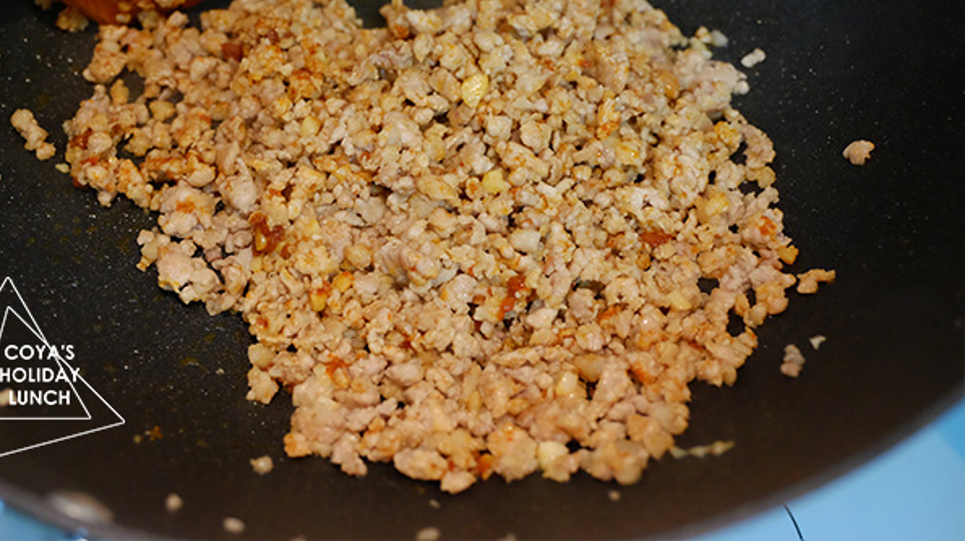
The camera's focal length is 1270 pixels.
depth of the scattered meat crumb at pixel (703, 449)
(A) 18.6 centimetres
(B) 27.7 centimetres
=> (B) 27.7 centimetres
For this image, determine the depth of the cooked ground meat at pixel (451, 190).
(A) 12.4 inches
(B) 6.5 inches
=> (A) 12.4 inches
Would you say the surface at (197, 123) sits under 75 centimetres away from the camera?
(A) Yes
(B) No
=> (A) Yes
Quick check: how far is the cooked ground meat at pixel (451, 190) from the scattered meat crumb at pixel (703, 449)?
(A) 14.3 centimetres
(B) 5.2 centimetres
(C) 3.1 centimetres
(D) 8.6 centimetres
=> (D) 8.6 centimetres
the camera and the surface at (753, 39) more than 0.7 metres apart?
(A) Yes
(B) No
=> (B) No
